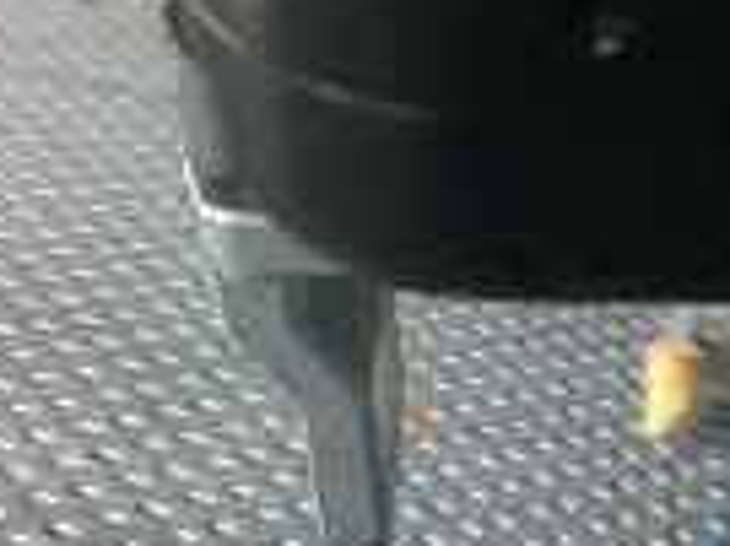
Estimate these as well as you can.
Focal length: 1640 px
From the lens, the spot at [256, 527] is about 48.5 cm away.
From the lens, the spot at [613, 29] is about 9.0 cm away.
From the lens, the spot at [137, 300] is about 58.6 cm away.
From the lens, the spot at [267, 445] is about 52.4 cm away.
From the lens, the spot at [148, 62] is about 77.2 cm away.
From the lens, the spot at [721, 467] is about 56.7 cm away.
